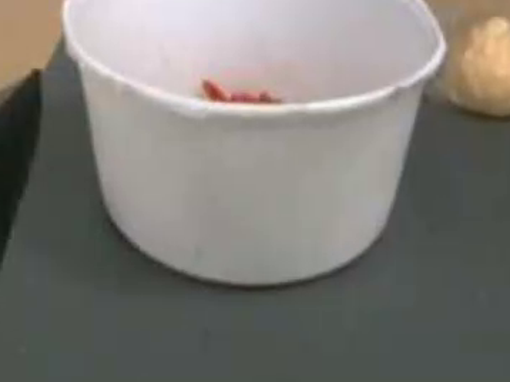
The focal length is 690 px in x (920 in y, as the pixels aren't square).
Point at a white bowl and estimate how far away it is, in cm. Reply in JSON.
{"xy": [237, 194], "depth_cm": 34.9}
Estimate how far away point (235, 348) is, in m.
0.349
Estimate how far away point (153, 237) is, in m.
0.382
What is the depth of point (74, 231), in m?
0.414
